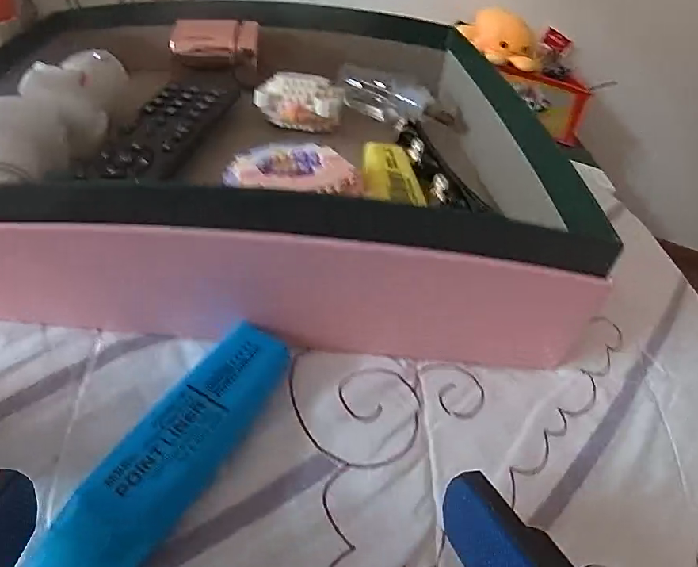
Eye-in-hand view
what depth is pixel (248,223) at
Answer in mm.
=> 124mm
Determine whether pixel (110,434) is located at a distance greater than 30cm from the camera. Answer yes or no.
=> no
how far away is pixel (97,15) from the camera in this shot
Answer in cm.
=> 26.7cm
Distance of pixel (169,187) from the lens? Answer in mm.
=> 117mm
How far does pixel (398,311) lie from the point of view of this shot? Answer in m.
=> 0.146m
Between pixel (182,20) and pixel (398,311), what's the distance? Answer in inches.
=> 10.1in
